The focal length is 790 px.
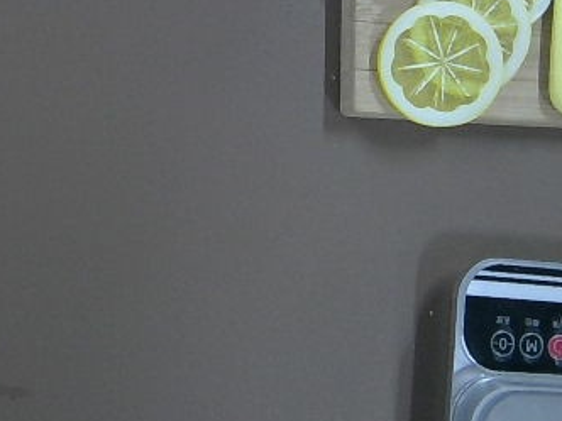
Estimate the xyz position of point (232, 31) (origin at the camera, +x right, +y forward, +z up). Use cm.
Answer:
(-2.2, 35.9, 8.3)

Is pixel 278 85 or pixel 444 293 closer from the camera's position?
pixel 278 85

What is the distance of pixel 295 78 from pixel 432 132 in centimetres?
7.3

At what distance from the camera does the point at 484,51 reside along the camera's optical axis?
366mm

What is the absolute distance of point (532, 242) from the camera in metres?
0.405

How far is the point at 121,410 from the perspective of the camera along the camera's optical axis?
0.348m

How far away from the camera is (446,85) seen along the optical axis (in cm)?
36.3

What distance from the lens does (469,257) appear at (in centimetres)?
39.5

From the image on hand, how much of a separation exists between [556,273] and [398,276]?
72 mm

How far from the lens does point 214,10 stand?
0.356 m

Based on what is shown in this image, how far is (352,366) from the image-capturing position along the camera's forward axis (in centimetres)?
37.9

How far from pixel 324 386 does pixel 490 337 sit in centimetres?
7.8

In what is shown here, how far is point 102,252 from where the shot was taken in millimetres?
344

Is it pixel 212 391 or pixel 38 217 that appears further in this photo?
pixel 212 391

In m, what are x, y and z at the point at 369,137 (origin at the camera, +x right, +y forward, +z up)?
(0.042, 0.379, 0.035)

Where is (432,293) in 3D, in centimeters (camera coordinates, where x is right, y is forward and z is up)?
(7.1, 39.0, -3.9)

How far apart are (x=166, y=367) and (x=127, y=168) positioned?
90mm

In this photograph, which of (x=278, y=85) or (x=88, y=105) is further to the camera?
(x=278, y=85)

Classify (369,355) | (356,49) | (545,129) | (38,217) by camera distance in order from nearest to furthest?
(38,217), (356,49), (369,355), (545,129)

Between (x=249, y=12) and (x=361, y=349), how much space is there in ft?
0.542

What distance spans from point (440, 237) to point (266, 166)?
9.3 cm

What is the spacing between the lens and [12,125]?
331 mm

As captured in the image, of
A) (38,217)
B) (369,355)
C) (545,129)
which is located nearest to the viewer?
(38,217)
